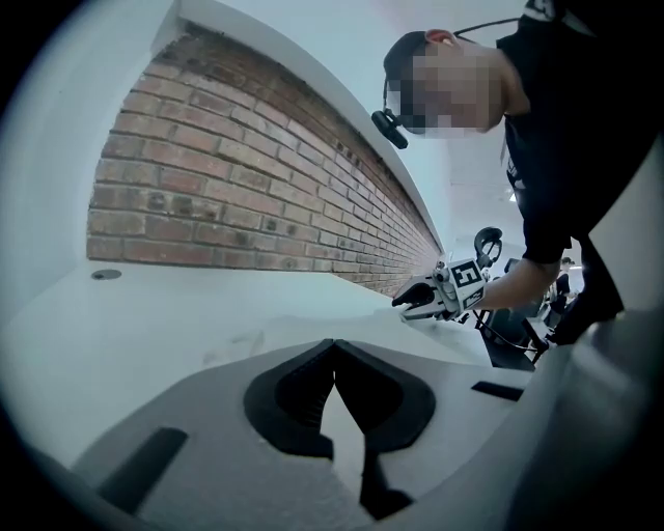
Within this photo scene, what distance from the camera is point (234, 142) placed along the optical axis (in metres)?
0.332

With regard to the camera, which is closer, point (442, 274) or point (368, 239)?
point (442, 274)

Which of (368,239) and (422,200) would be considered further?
(422,200)

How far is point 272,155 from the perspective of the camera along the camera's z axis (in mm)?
420

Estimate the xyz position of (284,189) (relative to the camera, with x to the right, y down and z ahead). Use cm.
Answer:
(-15.7, -24.5, 48.4)

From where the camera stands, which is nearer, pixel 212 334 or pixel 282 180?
pixel 212 334

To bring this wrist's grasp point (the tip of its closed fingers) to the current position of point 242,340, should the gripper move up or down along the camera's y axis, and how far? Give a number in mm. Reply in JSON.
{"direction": "down", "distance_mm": 39}

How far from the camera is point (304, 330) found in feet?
0.714

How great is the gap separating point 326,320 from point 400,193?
1.241 meters

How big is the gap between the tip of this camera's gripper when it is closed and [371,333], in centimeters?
16.0

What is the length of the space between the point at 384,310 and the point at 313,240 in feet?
1.254

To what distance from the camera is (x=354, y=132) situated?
0.632 m

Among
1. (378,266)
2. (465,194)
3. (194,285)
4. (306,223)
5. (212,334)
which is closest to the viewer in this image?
(212,334)

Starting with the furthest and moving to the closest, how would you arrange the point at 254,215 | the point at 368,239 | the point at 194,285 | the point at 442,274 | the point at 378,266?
the point at 378,266 → the point at 368,239 → the point at 254,215 → the point at 442,274 → the point at 194,285

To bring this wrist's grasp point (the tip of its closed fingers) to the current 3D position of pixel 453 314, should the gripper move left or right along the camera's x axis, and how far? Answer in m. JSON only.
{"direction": "right", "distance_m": 0.253}

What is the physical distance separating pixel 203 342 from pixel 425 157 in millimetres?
1688

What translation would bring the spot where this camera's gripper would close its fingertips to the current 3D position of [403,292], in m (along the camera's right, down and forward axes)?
(0.157, 0.017, 0.232)

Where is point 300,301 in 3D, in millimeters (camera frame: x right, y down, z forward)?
(-67, 83, 325)

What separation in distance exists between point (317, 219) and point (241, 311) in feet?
1.560

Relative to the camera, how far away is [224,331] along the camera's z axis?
0.539 ft

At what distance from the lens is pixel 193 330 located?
15.4 cm

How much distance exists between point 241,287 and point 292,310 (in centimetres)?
13.4

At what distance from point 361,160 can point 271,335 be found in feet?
2.811

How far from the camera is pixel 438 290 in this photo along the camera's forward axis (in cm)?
30.8

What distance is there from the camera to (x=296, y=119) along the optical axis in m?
0.432

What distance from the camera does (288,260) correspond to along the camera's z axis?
1.835 feet

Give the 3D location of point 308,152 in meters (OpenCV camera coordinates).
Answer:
(-0.085, -0.405, 0.507)
